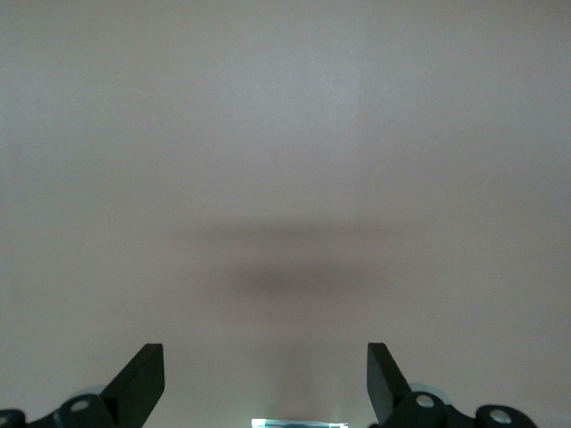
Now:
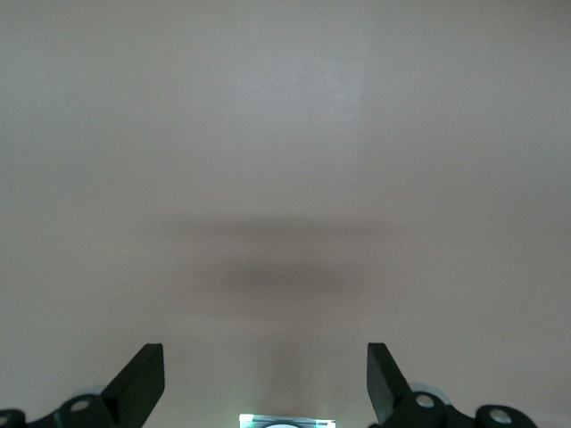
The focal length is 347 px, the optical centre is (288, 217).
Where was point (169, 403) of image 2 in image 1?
[181, 409]
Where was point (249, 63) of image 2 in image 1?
[245, 70]
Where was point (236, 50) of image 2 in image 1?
[232, 57]
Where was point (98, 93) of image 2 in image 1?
[100, 106]
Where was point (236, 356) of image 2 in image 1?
[245, 360]
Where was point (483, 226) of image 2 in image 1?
[489, 221]
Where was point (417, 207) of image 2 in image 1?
[420, 205]
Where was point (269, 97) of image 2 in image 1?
[266, 102]
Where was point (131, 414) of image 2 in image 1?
on the gripper
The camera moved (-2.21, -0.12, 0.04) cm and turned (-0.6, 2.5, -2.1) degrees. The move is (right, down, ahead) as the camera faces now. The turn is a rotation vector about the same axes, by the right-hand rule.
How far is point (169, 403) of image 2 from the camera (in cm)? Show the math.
Same point in image 1: (181, 409)
Lens distortion: small
With the camera's turn undone = (181, 409) rotated by (0.6, -2.5, 2.1) degrees = (158, 403)
Disparity in x = 158 - 169 = -11 px
Pixels from centre = 158 - 288 = -130 px
Depth = (focal length × move right - pixels from centre × move ahead) / disparity = (347 × (-2.21) - (-130) × 0.04) / (-11) = (-766.87 - (-5.2)) / (-11) = -761.67 / (-11) = 69.2 cm
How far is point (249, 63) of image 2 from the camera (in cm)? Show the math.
Same point in image 1: (245, 70)
Lens distortion: small
With the camera's turn undone = (245, 70) rotated by (0.6, -2.5, 2.1) degrees = (235, 63)
Disparity in x = 235 - 249 = -14 px
Pixels from centre = 235 - 288 = -53 px
Depth = (focal length × move right - pixels from centre × move ahead) / disparity = (347 × (-2.21) - (-53) × 0.04) / (-14) = (-766.87 - (-2.12)) / (-14) = -764.75 / (-14) = 54.6 cm
